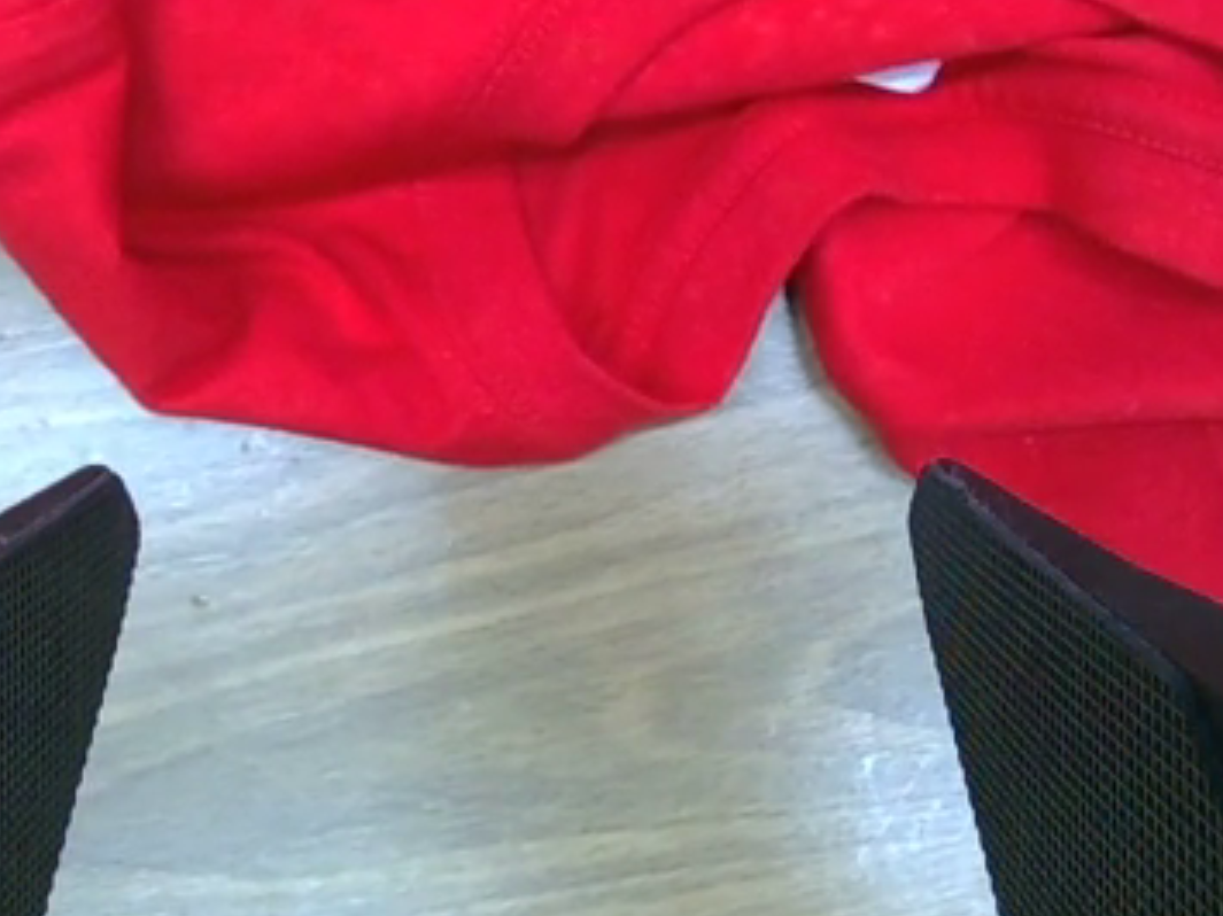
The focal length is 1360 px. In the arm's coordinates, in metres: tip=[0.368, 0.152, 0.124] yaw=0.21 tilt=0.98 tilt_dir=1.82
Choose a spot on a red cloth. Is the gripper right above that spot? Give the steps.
Red cloth: at (387, 39)
Where the gripper would land: (569, 487)
Error right in the image ≈ -0.027 m
Error up in the image ≈ 0.074 m
Image right, in the arm's axes = (cos(yaw), sin(yaw)) = (cos(0.21), sin(0.21)) = (0.978, 0.208)
Image up, in the arm's axes = (-sin(yaw), cos(yaw)) = (-0.208, 0.978)
Move = error right × image right + error up × image up = -0.027 × (0.978, 0.208) + 0.074 × (-0.208, 0.978) = (-0.042, 0.067) m
Goal = tip + move = (0.368, 0.152) + (-0.042, 0.067) = (0.326, 0.219) m
Length of the move = √((-0.042)² + 0.067²) = 0.079 m
Lined up (within 0.02 m)? 0.079 ≥ 0.02, so no
